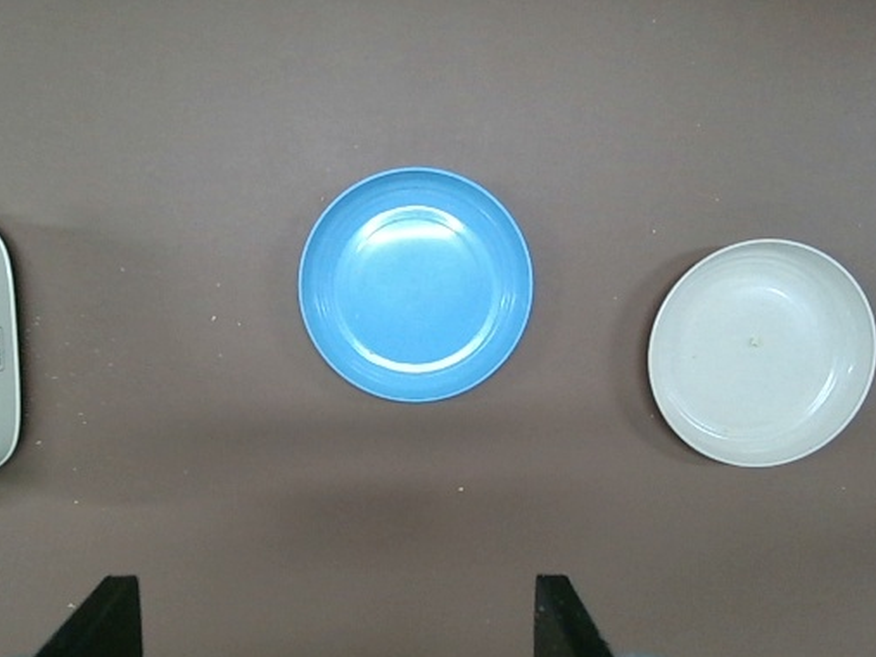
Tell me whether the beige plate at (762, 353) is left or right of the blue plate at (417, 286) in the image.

Right.

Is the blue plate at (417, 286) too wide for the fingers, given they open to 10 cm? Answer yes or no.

Yes.

